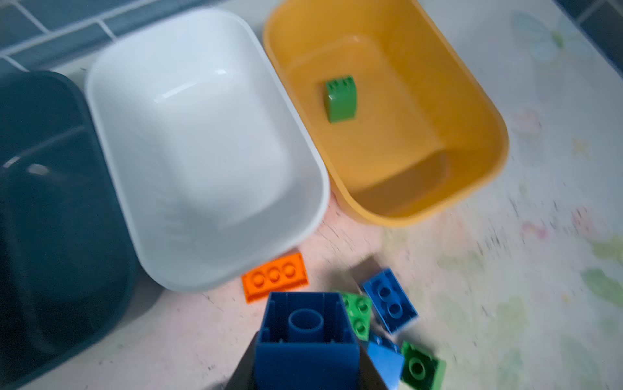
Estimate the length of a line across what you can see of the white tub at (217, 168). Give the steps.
Actual size ≈ 16.0 cm
Edge pixels: (115, 187), (292, 105)
Size in the image = √((292 - 115)² + (187 - 105)²) = 195 px
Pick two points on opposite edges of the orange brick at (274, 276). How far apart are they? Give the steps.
Actual size ≈ 6.3 cm
Edge pixels: (243, 286), (304, 268)
Size in the image = √((304 - 243)² + (286 - 268)²) = 64 px
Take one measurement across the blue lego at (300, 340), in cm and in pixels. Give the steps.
Actual size ≈ 3.4 cm
Edge pixels: (256, 340), (358, 340)
Size in the image = 358 - 256 = 102 px
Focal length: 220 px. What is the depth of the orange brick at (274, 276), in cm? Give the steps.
Distance = focal length · actual size / size in the image = 220 · 6.3 / 64 = 21.7 cm
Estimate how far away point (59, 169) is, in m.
0.244
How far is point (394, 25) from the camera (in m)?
0.250
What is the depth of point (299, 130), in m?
0.186
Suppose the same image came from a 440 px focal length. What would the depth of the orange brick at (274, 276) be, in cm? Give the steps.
Distance = focal length · actual size / size in the image = 440 · 6.3 / 64 = 43.3 cm
